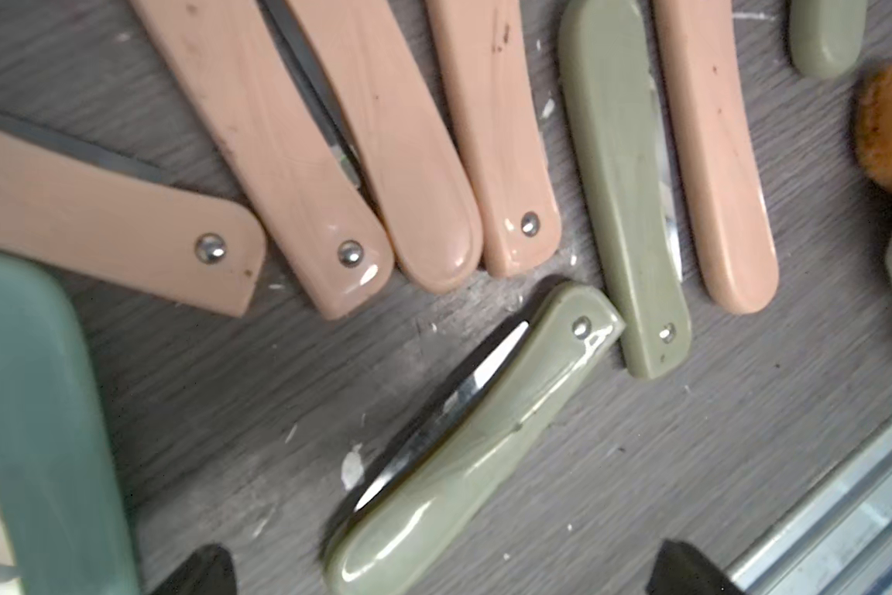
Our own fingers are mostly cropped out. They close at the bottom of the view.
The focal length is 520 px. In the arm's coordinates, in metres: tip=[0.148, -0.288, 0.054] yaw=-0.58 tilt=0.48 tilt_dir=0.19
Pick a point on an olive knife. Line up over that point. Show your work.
Olive knife: pixel (474, 447)
Spot straight below the gripper: (378, 473)
Gap right in the picture: about 0.024 m
Gap up in the picture: about 0.006 m
Picture right, in the arm's axes = (cos(yaw), sin(yaw)) = (cos(-0.58), sin(-0.58)) = (0.836, -0.548)
Picture up, in the arm's axes = (-sin(yaw), cos(yaw)) = (0.548, 0.836)
Move = gap right * picture right + gap up * picture up = 0.024 * (0.836, -0.548) + 0.006 * (0.548, 0.836) = (0.023, -0.008) m
New position = tip + move = (0.148, -0.288) + (0.023, -0.008) = (0.171, -0.296) m
Distance to move = sqrt(0.023^2 + (-0.008)^2) = 0.024 m
Lined up to begin with (within 0.02 m)? 0.024 >= 0.02, so no
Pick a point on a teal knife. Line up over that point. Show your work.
Teal knife: pixel (23, 414)
Spot straight below the gripper: (378, 473)
Gap right in the picture: about -0.070 m
Gap up in the picture: about 0.028 m
Picture right, in the arm's axes = (cos(yaw), sin(yaw)) = (cos(-0.58), sin(-0.58)) = (0.836, -0.548)
Picture up, in the arm's axes = (-sin(yaw), cos(yaw)) = (0.548, 0.836)
Move = gap right * picture right + gap up * picture up = -0.070 * (0.836, -0.548) + 0.028 * (0.548, 0.836) = (-0.043, 0.062) m
New position = tip + move = (0.148, -0.288) + (-0.043, 0.062) = (0.105, -0.226) m
Distance to move = sqrt((-0.043)^2 + 0.062^2) = 0.075 m
Lined up to begin with (within 0.02 m)? 0.075 >= 0.02, so no
